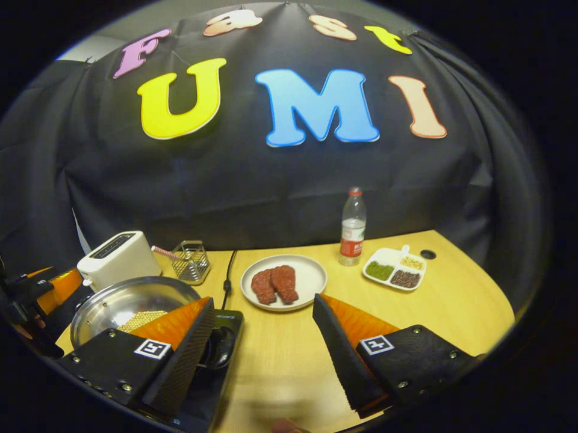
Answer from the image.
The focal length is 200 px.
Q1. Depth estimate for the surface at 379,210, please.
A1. about 596 millimeters

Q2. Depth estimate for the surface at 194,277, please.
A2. about 438 millimeters

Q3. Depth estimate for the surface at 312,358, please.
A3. about 244 millimeters

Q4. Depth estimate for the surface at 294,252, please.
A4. about 599 millimeters

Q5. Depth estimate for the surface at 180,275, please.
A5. about 439 millimeters

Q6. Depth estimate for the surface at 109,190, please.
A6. about 495 millimeters

